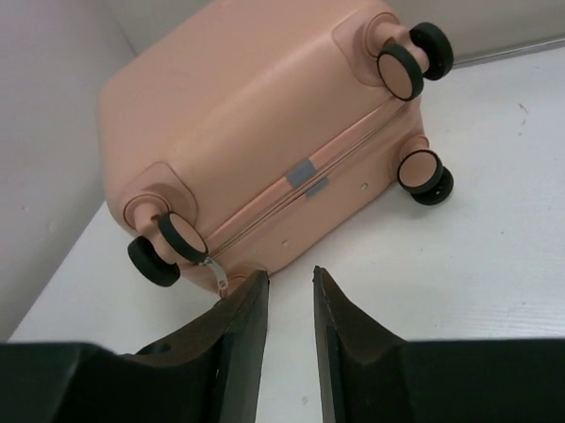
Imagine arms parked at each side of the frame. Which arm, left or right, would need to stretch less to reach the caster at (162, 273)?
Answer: left
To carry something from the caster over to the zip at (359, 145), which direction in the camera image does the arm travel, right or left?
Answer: right
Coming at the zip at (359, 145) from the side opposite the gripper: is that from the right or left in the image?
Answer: right
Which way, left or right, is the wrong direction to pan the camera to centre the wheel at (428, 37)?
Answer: left
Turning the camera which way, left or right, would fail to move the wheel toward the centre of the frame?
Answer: left
